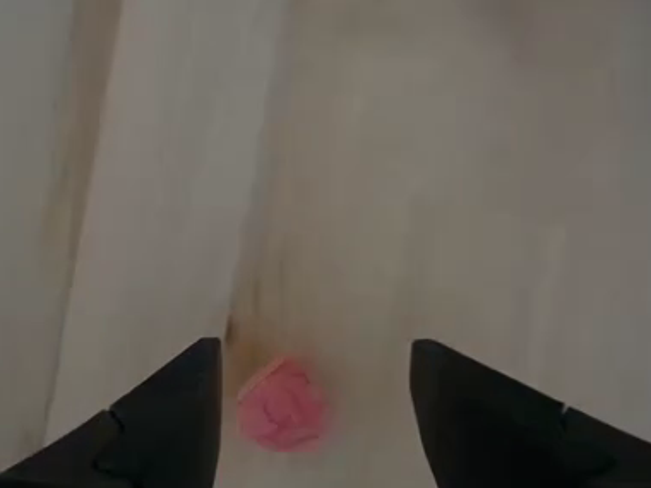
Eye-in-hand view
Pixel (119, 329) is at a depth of 156 mm.
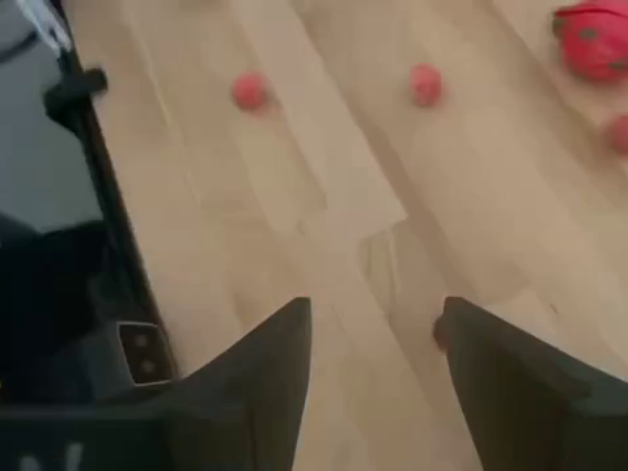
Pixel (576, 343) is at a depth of 247 mm.
